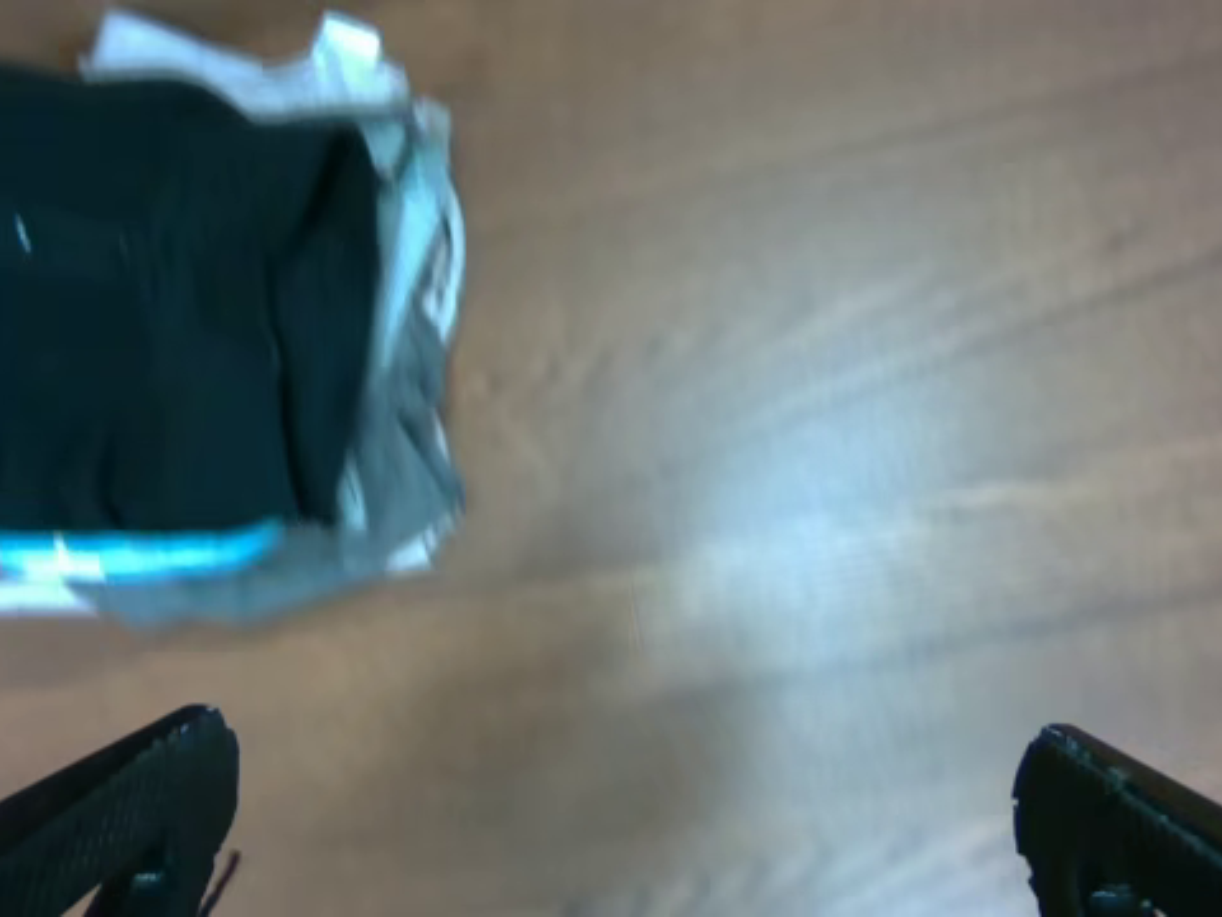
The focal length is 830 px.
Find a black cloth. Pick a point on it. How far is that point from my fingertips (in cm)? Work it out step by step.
Where the fingertips would meet: pixel (623, 753), depth: about 9.5 cm
Black cloth: pixel (138, 245), depth: about 36.0 cm
Forward = object depth - fingertip depth = 36.0 - 9.5 = 26.5 cm
Right of the fingertips: about -21.5 cm
Down from the fingertips: about -12.8 cm
Total distance = sqrt(forward^2 + right^2 + down^2) = sqrt(26.5^2 + (-21.5)^2 + (-12.8)^2) = 36.4 cm
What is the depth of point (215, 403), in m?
0.340
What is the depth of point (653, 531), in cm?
45.1
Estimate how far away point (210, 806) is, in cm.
9.1
